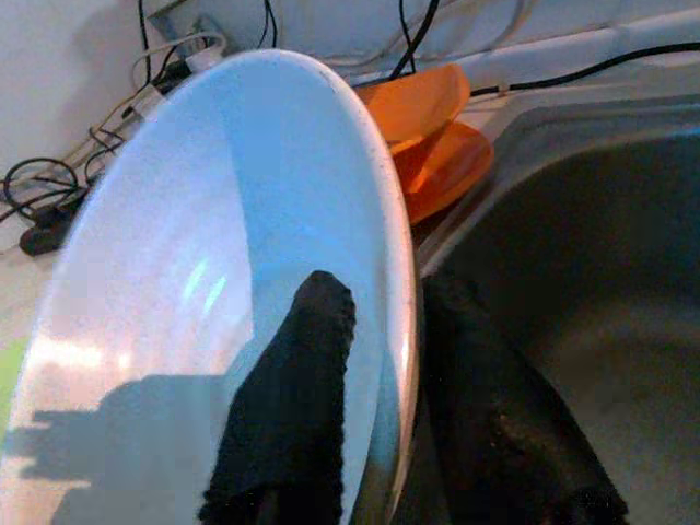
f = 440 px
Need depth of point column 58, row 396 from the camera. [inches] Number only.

6.5

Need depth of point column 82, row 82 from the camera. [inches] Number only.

26.6

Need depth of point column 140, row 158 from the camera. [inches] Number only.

6.4

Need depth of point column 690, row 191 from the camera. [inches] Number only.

11.3

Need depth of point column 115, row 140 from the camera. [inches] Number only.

27.7

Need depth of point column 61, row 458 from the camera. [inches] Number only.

6.0

